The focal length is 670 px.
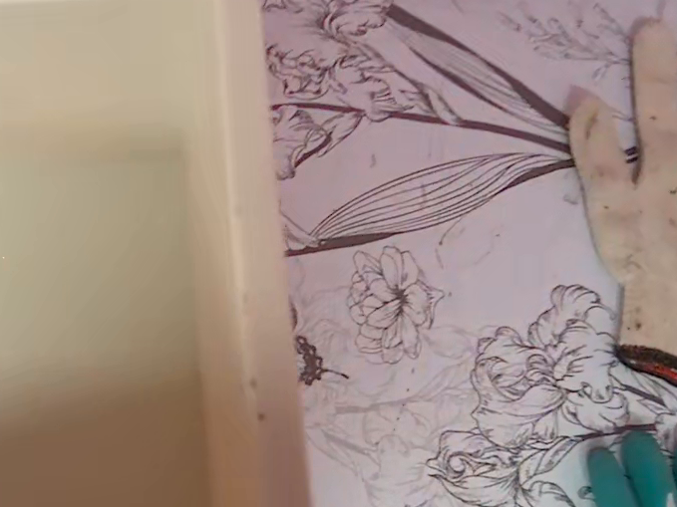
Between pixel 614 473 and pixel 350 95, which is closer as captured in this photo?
pixel 614 473

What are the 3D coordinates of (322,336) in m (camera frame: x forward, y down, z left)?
(0.395, 0.045, 0.012)

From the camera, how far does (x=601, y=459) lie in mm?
411

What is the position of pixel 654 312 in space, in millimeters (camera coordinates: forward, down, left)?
(443, 34, -174)

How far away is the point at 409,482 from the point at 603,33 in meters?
0.301

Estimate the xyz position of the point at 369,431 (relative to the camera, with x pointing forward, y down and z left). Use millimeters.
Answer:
(388, 94, -14)

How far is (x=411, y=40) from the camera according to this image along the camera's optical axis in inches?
18.11

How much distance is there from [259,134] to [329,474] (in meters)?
0.295

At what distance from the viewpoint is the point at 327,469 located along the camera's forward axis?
376 mm

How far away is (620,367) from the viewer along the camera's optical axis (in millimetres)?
439

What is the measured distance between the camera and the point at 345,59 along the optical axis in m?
0.444

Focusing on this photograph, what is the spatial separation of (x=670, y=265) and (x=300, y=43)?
9.94 inches

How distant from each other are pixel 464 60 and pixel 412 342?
175 millimetres

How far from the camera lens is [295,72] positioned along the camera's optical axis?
0.433 m

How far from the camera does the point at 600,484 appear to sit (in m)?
0.405

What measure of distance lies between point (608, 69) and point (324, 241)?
219mm

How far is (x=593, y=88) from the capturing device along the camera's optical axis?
486 mm

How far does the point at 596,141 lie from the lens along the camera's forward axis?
469 millimetres

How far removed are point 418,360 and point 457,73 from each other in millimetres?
174
